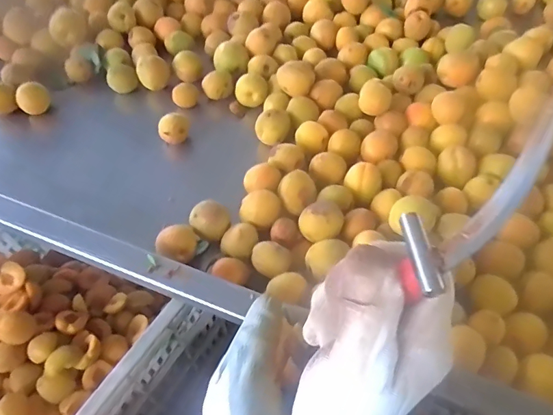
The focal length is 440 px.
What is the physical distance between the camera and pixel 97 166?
23.34 inches

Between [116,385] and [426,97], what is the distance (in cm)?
49.8

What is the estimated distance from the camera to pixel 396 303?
183mm

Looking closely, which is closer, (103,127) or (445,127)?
(445,127)

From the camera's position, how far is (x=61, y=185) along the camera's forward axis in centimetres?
57.6

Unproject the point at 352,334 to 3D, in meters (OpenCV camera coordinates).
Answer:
(0.032, 0.054, 0.186)

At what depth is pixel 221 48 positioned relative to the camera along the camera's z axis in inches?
23.32

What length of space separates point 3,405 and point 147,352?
0.655ft

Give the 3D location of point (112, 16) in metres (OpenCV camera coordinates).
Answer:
(-0.235, -0.275, 0.627)

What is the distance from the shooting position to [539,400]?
33.0 centimetres

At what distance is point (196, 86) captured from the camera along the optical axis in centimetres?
59.6

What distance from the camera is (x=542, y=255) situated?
1.318 feet

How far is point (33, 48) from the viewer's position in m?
0.615

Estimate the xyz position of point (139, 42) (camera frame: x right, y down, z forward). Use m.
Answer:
(-0.194, -0.234, 0.619)

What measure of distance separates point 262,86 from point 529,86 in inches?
12.34

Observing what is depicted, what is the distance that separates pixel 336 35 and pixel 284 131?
0.640 ft

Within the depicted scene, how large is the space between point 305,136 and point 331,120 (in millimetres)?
39

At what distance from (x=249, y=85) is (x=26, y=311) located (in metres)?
0.441

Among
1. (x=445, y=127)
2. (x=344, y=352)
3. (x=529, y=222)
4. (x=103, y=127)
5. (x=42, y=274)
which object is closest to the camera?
(x=344, y=352)

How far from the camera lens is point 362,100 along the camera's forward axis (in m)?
0.516

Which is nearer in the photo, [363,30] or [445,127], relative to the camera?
[445,127]

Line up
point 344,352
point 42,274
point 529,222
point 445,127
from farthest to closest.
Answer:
point 42,274
point 445,127
point 529,222
point 344,352
